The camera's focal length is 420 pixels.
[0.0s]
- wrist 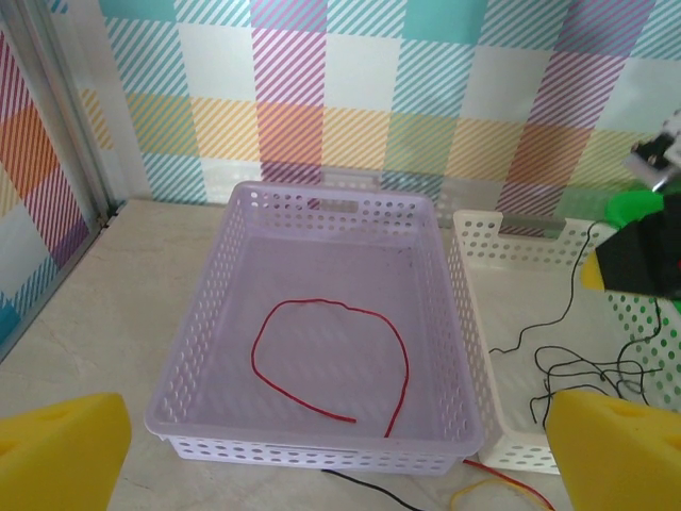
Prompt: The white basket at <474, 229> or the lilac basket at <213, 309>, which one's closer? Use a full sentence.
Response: Comparing how far the lilac basket at <213, 309> and the white basket at <474, 229> are from the camera, the nearer is the lilac basket.

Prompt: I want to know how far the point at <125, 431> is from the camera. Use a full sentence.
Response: From the lens, the point at <125, 431> is about 3.6 inches away.

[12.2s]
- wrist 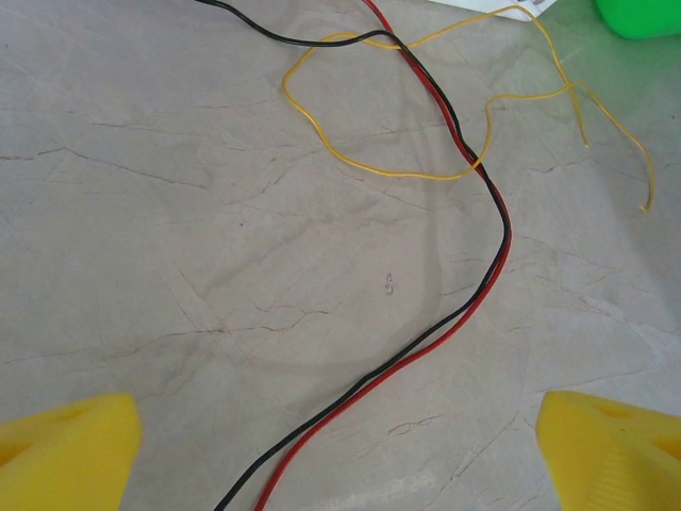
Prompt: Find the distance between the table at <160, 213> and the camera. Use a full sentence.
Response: From where the picture was taken, the table at <160, 213> is about 7.3 inches away.

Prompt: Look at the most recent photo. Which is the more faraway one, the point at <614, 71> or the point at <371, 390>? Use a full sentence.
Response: Looking at the point at <614, 71> and the point at <371, 390>, the one further back is the point at <614, 71>.

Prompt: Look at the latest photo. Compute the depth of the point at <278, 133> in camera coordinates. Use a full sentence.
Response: Seen from the camera, the point at <278, 133> lies at a depth of 8.5 inches.

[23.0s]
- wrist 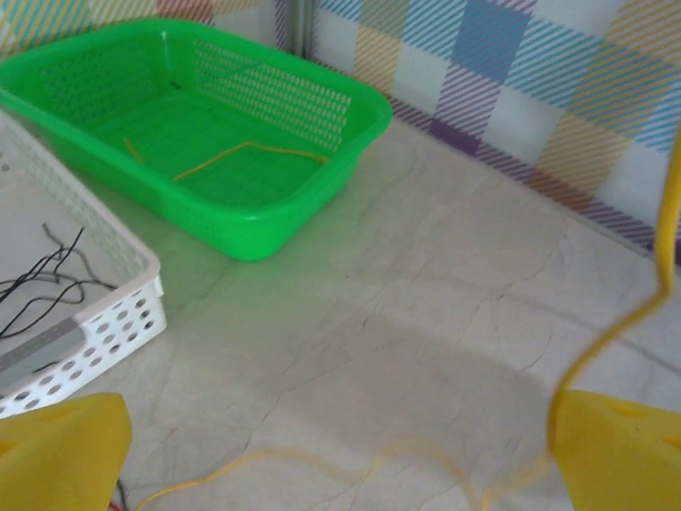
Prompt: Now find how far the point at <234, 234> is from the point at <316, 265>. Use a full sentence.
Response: The point at <316, 265> and the point at <234, 234> are 3.7 inches apart.

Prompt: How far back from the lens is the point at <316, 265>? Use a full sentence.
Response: The point at <316, 265> appears at a camera distance of 16.4 inches.

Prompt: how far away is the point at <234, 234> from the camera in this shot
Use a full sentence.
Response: In this image, the depth of the point at <234, 234> is roughly 13.9 inches.

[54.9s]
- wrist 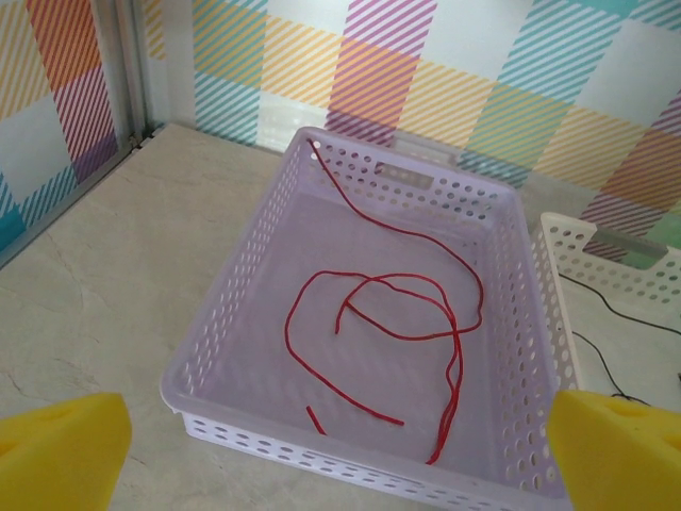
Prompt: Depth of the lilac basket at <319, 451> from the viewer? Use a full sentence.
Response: The lilac basket at <319, 451> sits 9.1 inches from the camera.

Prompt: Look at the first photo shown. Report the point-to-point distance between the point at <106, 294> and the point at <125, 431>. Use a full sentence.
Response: The estimated distance from the point at <125, 431> to the point at <106, 294> is 18.3 inches.

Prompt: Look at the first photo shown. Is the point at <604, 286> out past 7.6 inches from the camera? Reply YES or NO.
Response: YES

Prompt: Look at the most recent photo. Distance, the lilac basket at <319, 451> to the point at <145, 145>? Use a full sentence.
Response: Between the lilac basket at <319, 451> and the point at <145, 145>, the distance is 18.5 inches.

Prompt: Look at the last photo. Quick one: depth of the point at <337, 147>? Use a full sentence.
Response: In camera coordinates, the point at <337, 147> has a depth of 18.5 inches.

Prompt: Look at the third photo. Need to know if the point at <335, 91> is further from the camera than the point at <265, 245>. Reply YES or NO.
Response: YES

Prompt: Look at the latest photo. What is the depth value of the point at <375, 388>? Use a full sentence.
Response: In camera coordinates, the point at <375, 388> has a depth of 13.9 inches.

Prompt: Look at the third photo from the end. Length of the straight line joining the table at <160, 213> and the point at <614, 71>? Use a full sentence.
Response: The table at <160, 213> and the point at <614, 71> sit about 14.8 inches from each other.

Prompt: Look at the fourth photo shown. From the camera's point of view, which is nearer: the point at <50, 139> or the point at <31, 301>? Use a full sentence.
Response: Looking at the point at <50, 139> and the point at <31, 301>, what sits nearer the lens is the point at <31, 301>.

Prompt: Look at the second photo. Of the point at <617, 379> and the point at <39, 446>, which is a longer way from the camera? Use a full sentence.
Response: Of the pair the point at <617, 379> and the point at <39, 446>, the one farther out is the point at <617, 379>.

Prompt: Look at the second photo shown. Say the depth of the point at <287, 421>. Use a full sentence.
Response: The estimated depth of the point at <287, 421> from the camera is 7.4 inches.

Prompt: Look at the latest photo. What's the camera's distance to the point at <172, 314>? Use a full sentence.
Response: The point at <172, 314> is at a depth of 14.3 inches.

